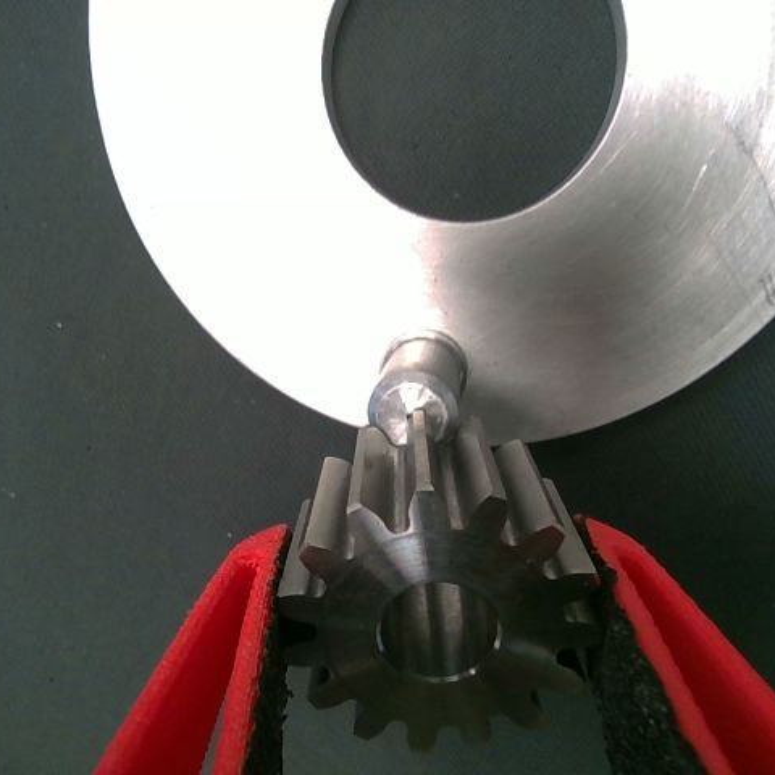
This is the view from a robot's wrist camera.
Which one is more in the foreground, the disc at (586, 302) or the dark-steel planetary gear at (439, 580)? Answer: dark-steel planetary gear
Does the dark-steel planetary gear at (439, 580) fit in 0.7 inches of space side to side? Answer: no
